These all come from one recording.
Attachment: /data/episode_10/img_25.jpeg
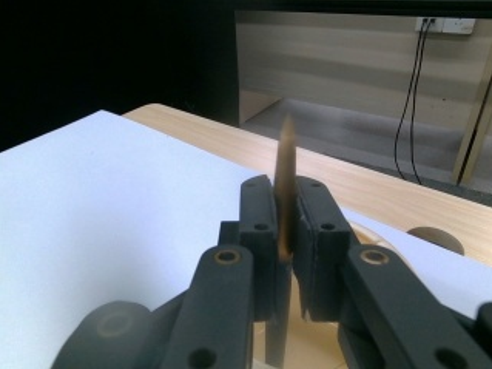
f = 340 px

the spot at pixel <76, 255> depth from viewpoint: 30.4 centimetres
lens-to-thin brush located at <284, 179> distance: 9.2 centimetres
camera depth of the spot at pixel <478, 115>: 118.2 centimetres
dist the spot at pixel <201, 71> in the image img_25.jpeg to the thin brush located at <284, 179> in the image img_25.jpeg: 131.2 centimetres
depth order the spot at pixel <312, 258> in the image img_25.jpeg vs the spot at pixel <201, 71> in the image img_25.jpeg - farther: the spot at pixel <201, 71> in the image img_25.jpeg
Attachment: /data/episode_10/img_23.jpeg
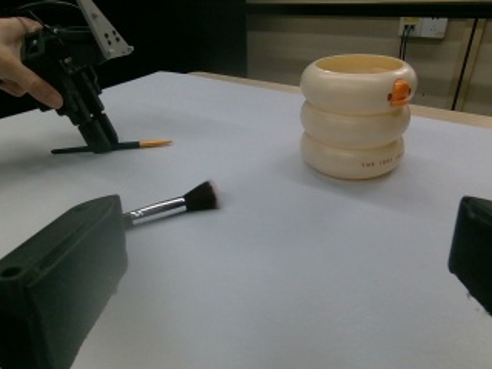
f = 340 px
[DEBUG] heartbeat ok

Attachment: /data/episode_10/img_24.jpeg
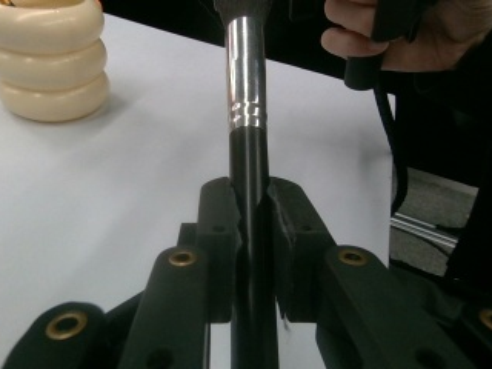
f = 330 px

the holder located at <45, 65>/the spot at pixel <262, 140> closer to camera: the spot at pixel <262, 140>
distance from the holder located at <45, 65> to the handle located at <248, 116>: 25.2 centimetres
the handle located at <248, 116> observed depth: 9.5 centimetres
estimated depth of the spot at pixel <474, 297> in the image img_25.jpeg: 23.2 centimetres
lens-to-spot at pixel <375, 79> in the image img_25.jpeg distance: 133.0 centimetres
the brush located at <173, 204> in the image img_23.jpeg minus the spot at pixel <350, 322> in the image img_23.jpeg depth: 9.7 centimetres
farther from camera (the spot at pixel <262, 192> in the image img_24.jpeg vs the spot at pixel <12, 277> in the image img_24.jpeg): the spot at pixel <12, 277> in the image img_24.jpeg
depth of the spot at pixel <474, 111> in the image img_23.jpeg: 134.6 centimetres
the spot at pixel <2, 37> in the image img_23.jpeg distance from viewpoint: 33.2 centimetres
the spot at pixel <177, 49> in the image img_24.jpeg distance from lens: 48.8 centimetres
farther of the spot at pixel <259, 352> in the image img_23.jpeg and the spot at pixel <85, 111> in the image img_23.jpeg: the spot at pixel <85, 111> in the image img_23.jpeg
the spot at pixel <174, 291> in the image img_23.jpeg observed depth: 22.1 centimetres
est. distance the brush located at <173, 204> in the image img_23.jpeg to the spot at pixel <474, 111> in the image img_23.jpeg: 149.8 centimetres
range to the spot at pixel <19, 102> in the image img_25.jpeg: 88.6 centimetres
